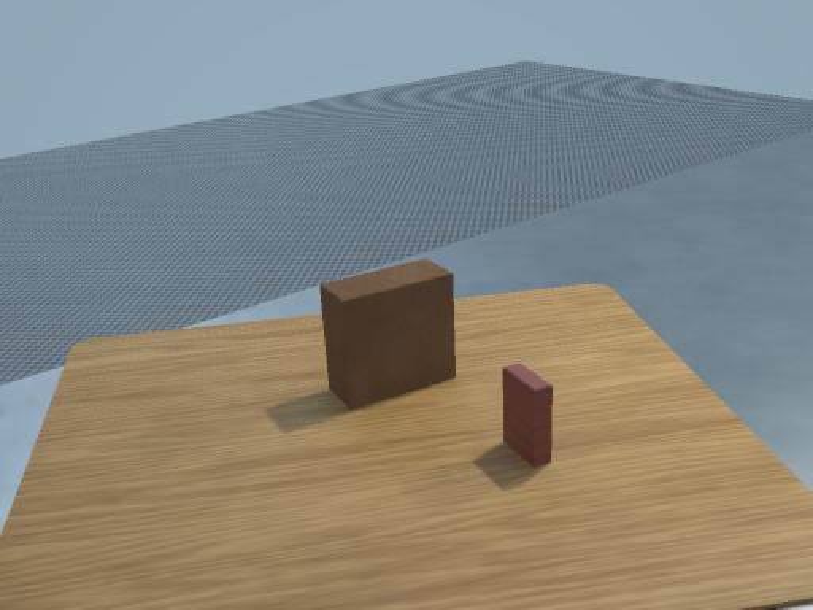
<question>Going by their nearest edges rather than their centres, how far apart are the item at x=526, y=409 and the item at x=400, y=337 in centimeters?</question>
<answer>approximately 8.4 centimetres</answer>
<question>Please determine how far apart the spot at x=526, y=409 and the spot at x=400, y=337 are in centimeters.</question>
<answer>approximately 11.1 centimetres</answer>
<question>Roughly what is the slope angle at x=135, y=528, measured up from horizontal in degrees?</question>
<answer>approximately 0 deg</answer>
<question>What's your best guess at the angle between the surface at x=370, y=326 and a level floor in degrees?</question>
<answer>approximately 90 deg</answer>
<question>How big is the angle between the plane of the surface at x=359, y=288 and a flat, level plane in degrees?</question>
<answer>approximately 2 deg</answer>
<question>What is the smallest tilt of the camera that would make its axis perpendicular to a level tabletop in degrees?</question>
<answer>approximately 67 deg</answer>
